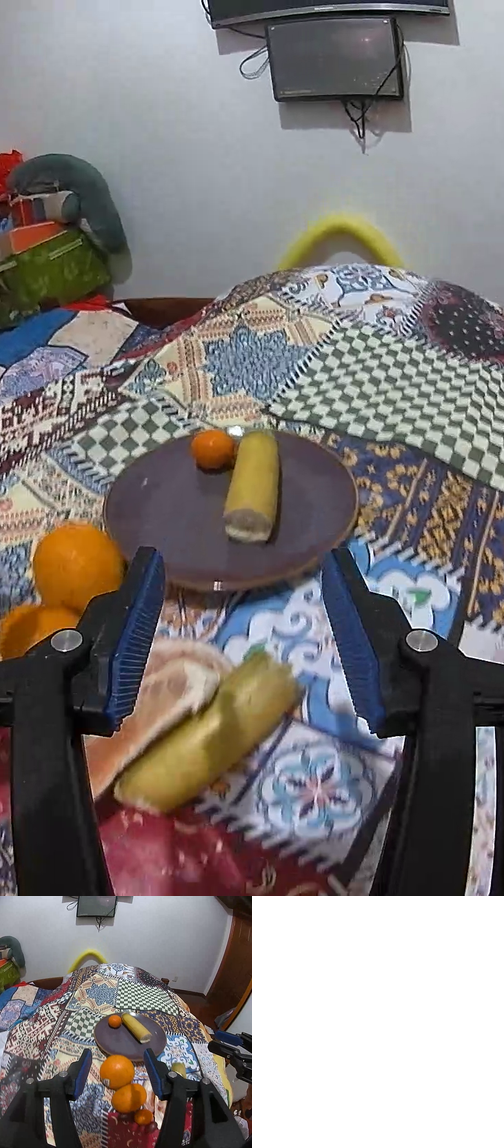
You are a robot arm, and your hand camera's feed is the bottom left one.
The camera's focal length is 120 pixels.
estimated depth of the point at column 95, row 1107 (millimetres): 171
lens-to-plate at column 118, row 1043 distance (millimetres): 295
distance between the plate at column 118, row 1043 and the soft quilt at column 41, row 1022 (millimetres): 230
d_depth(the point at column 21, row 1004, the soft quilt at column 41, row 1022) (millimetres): 281
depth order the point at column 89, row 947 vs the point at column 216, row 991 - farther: point at column 216, row 991
